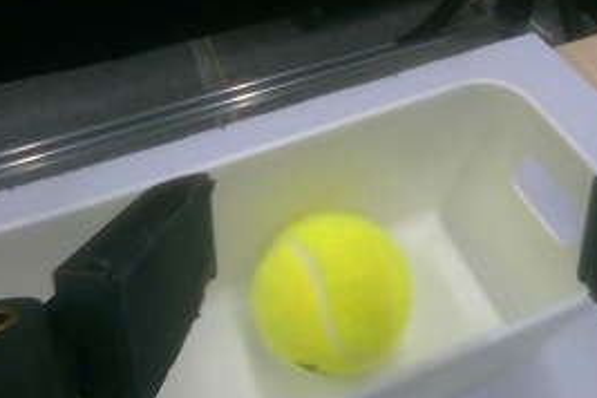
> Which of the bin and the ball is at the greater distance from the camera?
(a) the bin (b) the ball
a
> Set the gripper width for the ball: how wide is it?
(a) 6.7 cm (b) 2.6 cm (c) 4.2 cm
a
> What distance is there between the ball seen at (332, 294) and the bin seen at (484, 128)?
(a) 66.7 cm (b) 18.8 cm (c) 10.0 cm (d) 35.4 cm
c
